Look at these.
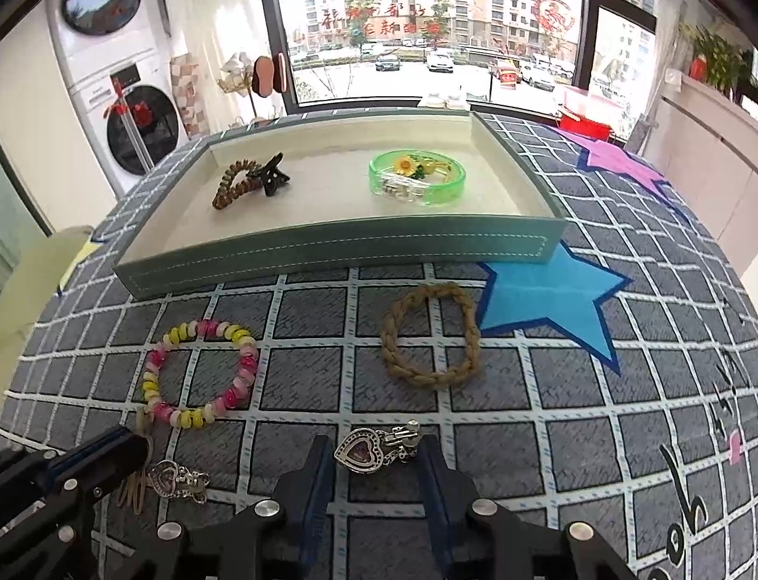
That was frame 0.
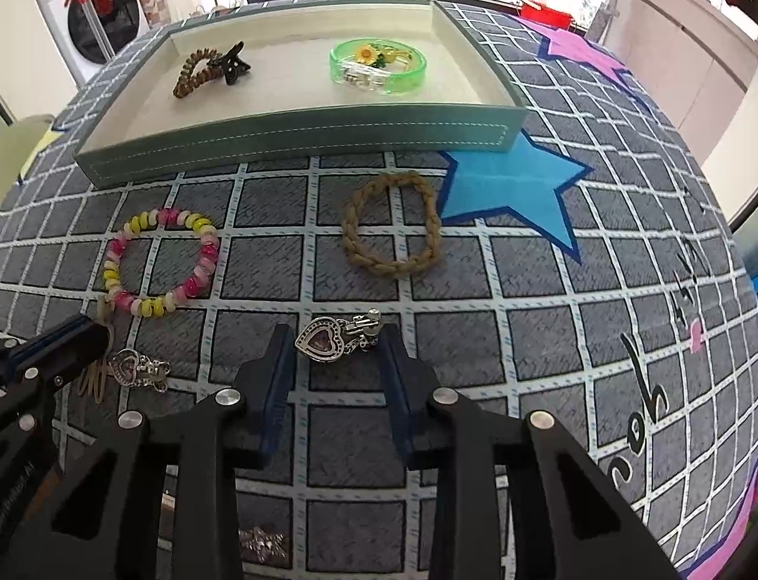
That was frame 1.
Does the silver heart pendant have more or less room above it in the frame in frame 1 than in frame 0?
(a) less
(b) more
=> a
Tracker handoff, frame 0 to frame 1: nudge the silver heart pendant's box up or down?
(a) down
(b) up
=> b
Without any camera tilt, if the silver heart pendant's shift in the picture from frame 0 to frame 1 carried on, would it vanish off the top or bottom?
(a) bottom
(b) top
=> b
